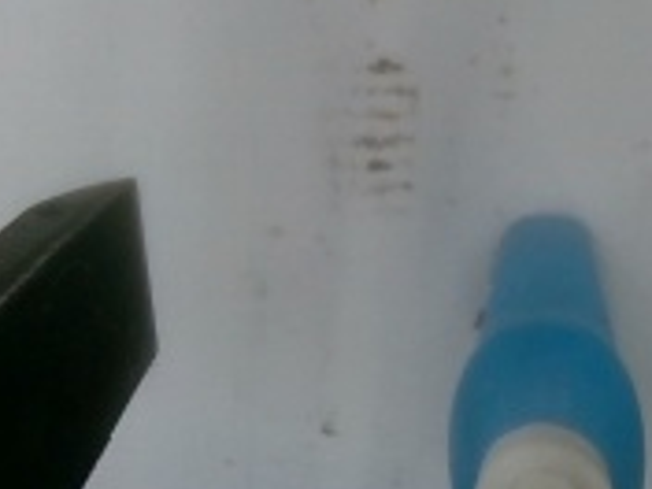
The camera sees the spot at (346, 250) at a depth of 381 millimetres.
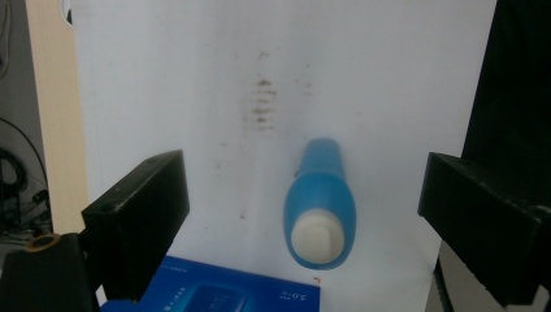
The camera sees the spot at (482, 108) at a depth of 410 millimetres.
